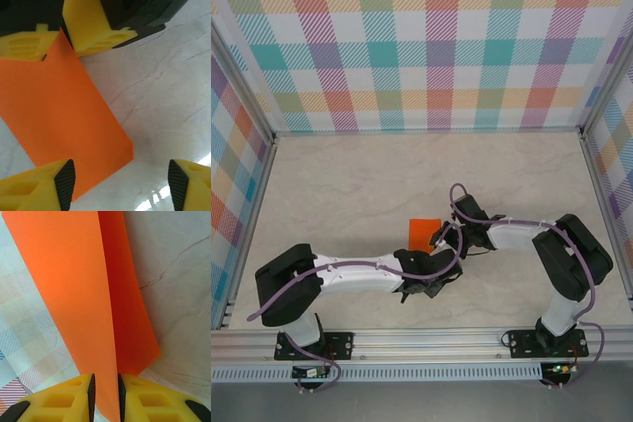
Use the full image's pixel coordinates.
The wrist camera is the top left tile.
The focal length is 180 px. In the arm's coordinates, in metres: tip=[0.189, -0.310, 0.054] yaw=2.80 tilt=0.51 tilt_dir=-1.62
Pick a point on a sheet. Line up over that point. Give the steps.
Sheet: pixel (58, 122)
Where the gripper would land: (129, 151)
Error right in the picture ≈ -0.054 m
Error up in the picture ≈ 0.020 m
Picture right, in the arm's axes = (cos(yaw), sin(yaw)) = (cos(2.80), sin(2.80)) = (-0.942, 0.335)
Picture up, in the arm's axes = (-sin(yaw), cos(yaw)) = (-0.335, -0.942)
Move = error right * picture right + error up * picture up = -0.054 * (-0.942, 0.335) + 0.020 * (-0.335, -0.942) = (0.044, -0.037) m
Goal = tip + move = (0.189, -0.310) + (0.044, -0.037) = (0.233, -0.347) m
Length of the move = sqrt(0.044^2 + (-0.037)^2) = 0.057 m
Lined up before the move (within 0.02 m)? 0.057 >= 0.02, so no
